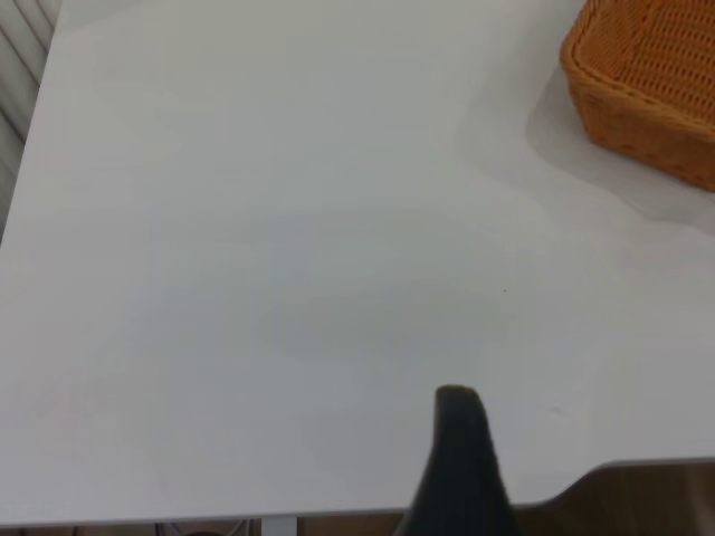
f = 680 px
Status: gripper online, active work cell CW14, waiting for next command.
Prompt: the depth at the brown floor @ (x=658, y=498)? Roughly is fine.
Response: 121 cm, roughly.

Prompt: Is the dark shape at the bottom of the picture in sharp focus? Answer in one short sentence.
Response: No, the dark shape at the bottom is blurry.

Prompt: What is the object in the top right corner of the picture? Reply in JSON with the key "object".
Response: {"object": "woven basket"}

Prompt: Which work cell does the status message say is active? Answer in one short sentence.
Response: The active work cell is CW14.

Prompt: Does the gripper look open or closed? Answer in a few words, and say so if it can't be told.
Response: Can't tell from this view

